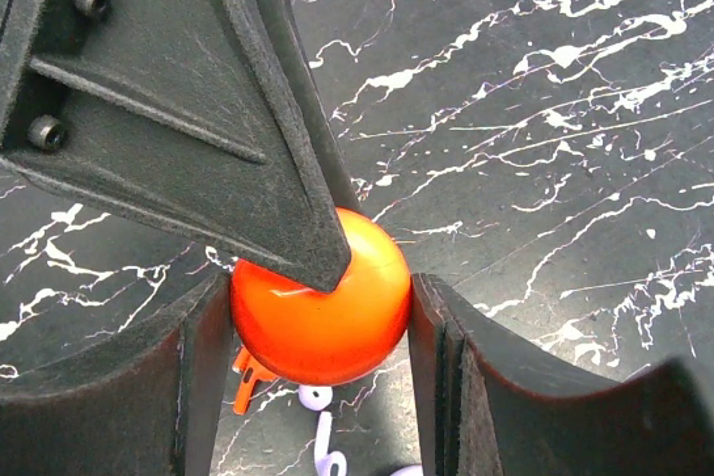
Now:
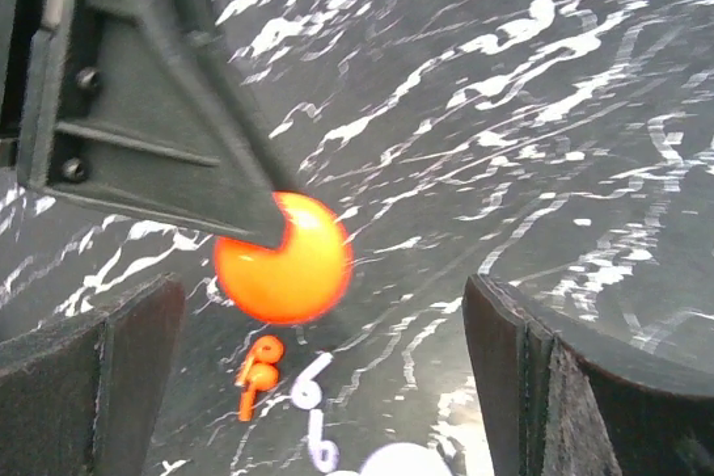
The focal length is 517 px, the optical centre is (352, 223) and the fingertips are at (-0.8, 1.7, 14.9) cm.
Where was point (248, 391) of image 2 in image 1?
[248, 381]
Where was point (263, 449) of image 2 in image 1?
[258, 449]
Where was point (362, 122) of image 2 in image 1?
[406, 74]
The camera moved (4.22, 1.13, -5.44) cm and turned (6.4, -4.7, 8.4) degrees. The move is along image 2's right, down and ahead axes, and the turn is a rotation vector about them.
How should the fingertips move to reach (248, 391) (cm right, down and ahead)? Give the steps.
Same point in image 1: (248, 381)
Lens distortion: small
Without the rotation = (248, 381) rotated by (-6.4, 4.7, -8.4) degrees = (317, 455)
Parallax in x = 317 - 248 = 69 px
Pixels from centre = 317 - 352 = -35 px
Depth = (focal length * move right - pixels from centre * move ahead) / parallax = (517 * 4.22 - (-35) * (-5.44)) / 69 = (2181.74 - 190.4) / 69 = 1991.34 / 69 = 28.9 cm
Right of the camera = (x - centre x) * depth / focal length = (248 - 352) * 28.9 / 517 = -5.8 cm
Down from the camera = (y - centre y) * depth / focal length = (391 - 223) * 28.9 / 517 = 9.4 cm
From the fingertips = (right, down, depth) - fingertips = (-5.8, 9.4, 28.9) - (-0.8, 1.7, 14.9) = (-5.0, 7.7, 14.0) cm
Would closing now pinch that exact spot? no
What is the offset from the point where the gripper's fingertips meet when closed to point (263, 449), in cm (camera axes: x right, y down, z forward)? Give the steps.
Same point in image 1: (258, 449)
Lens distortion: small
Without the rotation = (258, 449) rotated by (-6.4, 4.7, -8.4) degrees = (337, 528)
Parallax in y = 528 - 449 = 79 px
Pixels from centre = 528 - 223 = 305 px
Depth = (focal length * move down - pixels from centre * move ahead) / parallax = (517 * 1.13 - 305 * (-5.44)) / 79 = (584.21 - (-1659.2)) / 79 = 2243.41 / 79 = 28.4 cm
Right of the camera = (x - centre x) * depth / focal length = (263 - 352) * 28.4 / 517 = -4.9 cm
Down from the camera = (y - centre y) * depth / focal length = (449 - 223) * 28.4 / 517 = 12.4 cm
From the fingertips = (right, down, depth) - fingertips = (-4.9, 12.4, 28.4) - (-0.8, 1.7, 14.9) = (-4.1, 10.7, 13.5) cm
Would closing now pinch that exact spot? no
